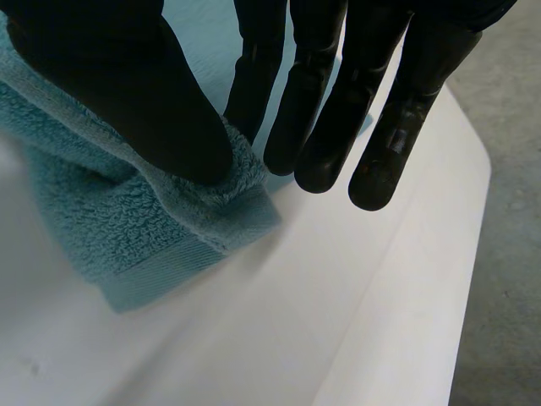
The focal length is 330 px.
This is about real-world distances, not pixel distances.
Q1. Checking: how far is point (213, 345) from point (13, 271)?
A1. 92 millimetres

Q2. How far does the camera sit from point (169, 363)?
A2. 150 millimetres

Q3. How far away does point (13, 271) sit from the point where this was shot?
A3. 125 millimetres

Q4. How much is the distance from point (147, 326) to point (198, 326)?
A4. 25 millimetres

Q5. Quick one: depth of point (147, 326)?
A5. 148 millimetres

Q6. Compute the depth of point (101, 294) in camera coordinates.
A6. 141 millimetres

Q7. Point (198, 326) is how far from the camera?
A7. 163 millimetres

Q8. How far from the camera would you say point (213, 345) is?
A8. 165 millimetres

